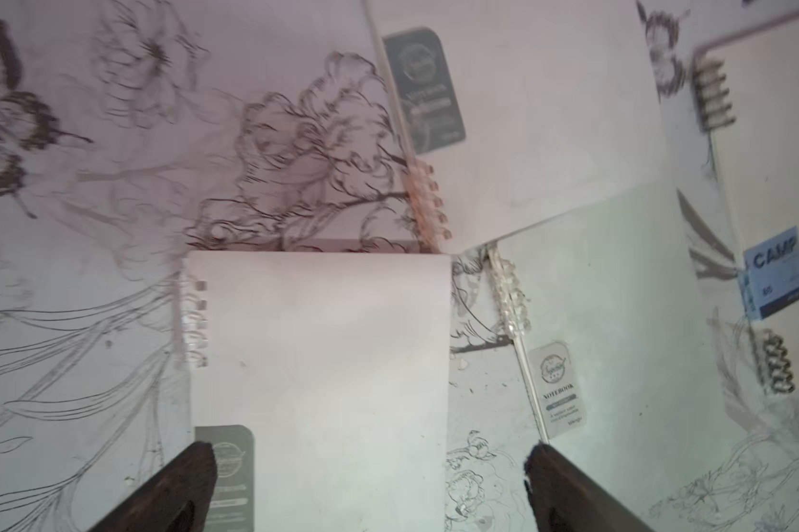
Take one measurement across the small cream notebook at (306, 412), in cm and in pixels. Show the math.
Actual size ~ 15.2 cm
Edge pixels: (191, 411), (447, 414)
Size in pixels = sqrt((447 - 191)**2 + (414 - 411)**2) = 256 px
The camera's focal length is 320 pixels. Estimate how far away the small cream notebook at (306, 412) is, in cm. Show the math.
Depth = focal length * actual size / size in pixels = 320 * 15.2 / 256 = 19.0 cm
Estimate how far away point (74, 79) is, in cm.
16.4
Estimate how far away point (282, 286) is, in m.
0.187
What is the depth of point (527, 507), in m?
0.225
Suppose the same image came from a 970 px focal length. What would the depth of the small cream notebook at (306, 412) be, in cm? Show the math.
Depth = focal length * actual size / size in pixels = 970 * 15.2 / 256 = 57.6 cm
